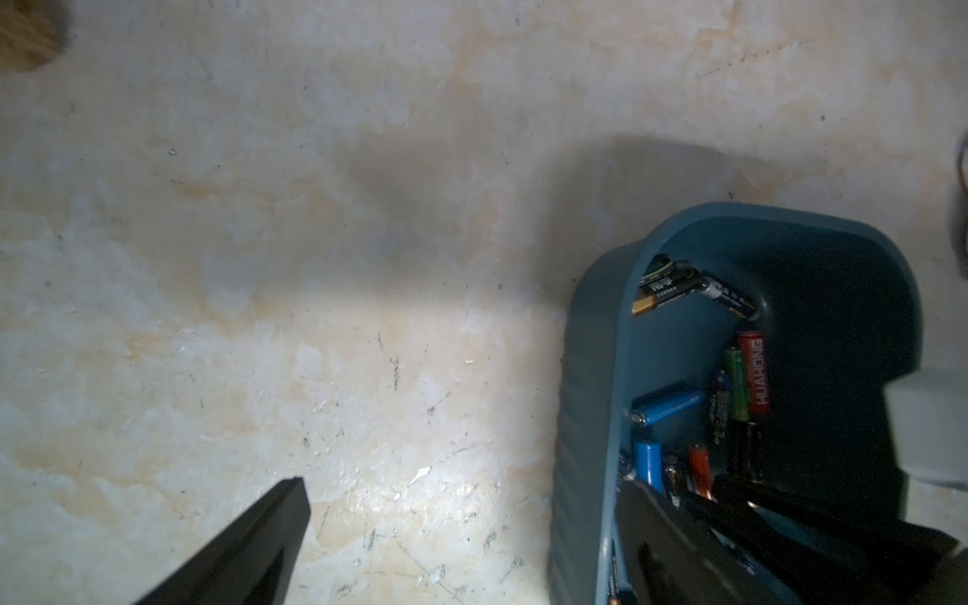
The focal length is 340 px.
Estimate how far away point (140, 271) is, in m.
0.156
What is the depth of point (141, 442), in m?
0.159
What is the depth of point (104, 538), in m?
0.157
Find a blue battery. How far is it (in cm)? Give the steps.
Position in the image: (657, 410)
Endpoints: (632, 422), (702, 390)
Size in pixels = sqrt((702 - 632)**2 + (422 - 390)**2) = 77 px
Real size ~ 4.8 cm
Depth = focal length * real size / size in pixels = 340 * 4.8 / 77 = 21.2 cm
